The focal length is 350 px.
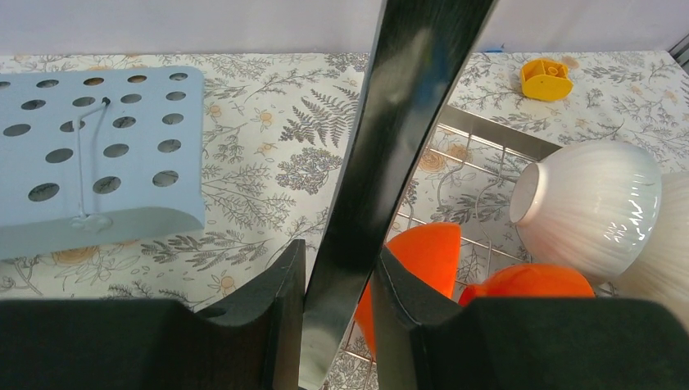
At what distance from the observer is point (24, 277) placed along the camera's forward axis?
28.7 centimetres

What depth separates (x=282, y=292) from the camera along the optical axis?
3.47 inches

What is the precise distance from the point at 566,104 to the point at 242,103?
438mm

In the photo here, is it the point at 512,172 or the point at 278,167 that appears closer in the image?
the point at 278,167

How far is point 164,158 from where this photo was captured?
30.1 cm

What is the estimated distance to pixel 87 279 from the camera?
0.293 meters

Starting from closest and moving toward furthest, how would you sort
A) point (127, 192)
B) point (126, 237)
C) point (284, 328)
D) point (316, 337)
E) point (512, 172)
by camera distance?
1. point (284, 328)
2. point (316, 337)
3. point (126, 237)
4. point (127, 192)
5. point (512, 172)

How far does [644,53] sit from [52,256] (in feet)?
2.797

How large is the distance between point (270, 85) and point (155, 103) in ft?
0.435

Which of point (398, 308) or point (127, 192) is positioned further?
point (127, 192)

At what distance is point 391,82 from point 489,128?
39.0 cm

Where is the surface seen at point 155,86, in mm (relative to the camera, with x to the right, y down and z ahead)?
(-205, -117, 381)

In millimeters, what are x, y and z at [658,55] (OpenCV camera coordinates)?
(525, -234, 584)

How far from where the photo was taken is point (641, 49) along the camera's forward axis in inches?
23.41

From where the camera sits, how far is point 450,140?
0.426 meters

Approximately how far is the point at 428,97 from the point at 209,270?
284mm

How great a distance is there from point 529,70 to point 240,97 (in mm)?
383

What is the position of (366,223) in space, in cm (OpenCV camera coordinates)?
(0.6, 0.8, 10.2)

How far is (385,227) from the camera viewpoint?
0.103m

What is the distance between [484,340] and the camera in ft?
0.115

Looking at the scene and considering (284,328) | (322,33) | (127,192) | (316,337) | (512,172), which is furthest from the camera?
(322,33)

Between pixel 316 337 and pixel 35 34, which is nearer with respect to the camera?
pixel 316 337

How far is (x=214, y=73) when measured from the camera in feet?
1.405
